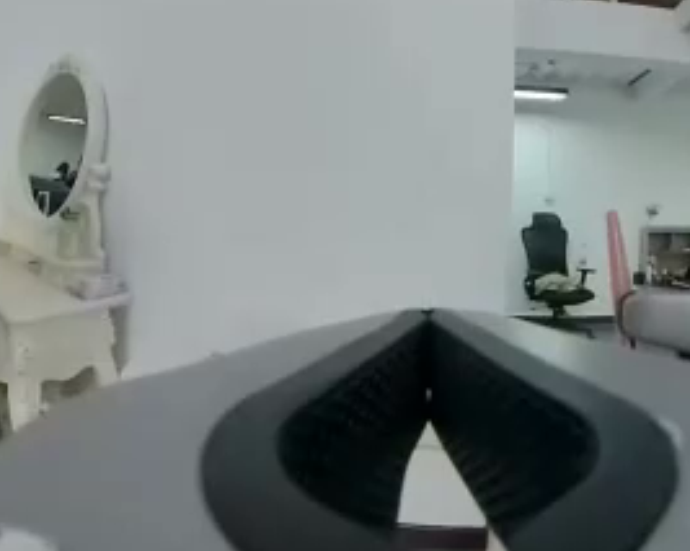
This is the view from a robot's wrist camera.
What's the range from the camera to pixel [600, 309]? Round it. 3.45 m
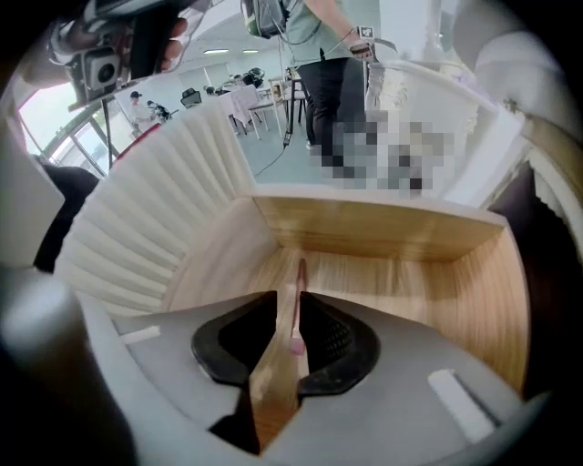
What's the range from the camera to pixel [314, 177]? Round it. 1.11 m
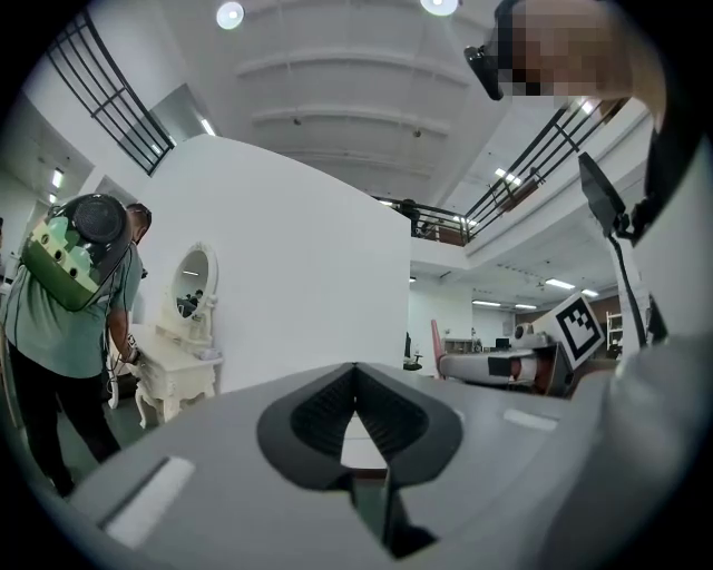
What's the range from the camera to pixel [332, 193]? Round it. 1.33 m
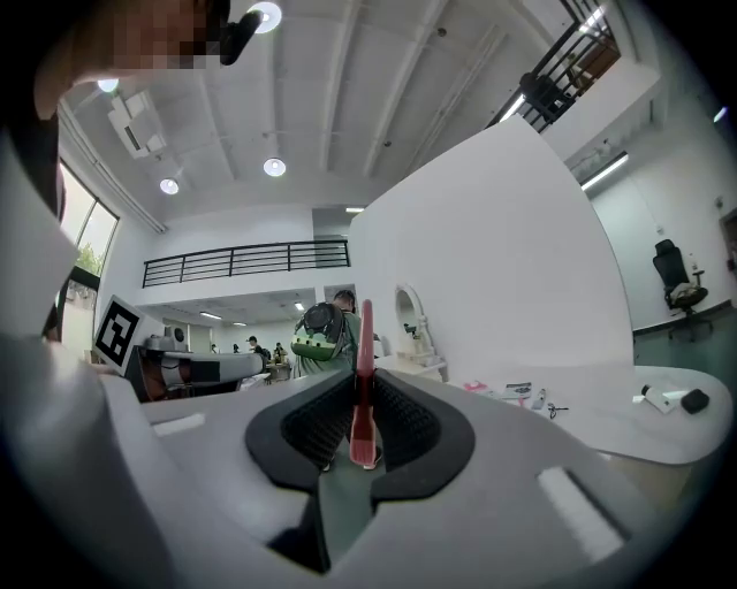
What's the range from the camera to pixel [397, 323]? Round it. 2.08 m
